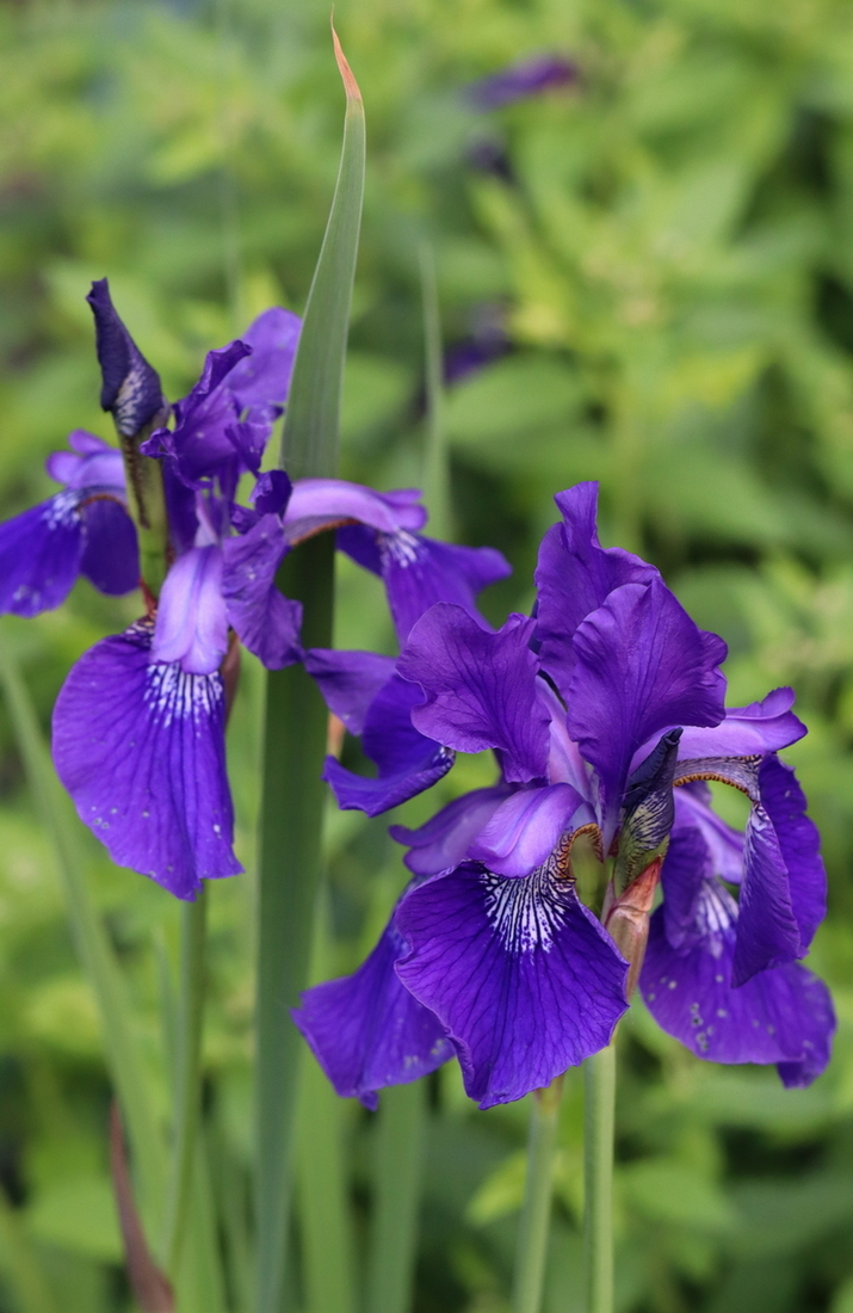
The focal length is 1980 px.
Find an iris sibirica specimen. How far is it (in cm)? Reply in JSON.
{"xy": [512, 840], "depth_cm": 27.8}
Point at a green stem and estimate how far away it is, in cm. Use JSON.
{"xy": [185, 1074], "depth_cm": 32.5}
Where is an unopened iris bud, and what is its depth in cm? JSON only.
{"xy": [122, 368], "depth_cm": 31.6}
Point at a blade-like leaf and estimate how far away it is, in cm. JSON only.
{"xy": [328, 307], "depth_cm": 30.0}
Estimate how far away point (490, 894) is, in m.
0.283
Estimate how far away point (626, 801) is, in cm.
28.5
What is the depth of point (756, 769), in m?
0.294
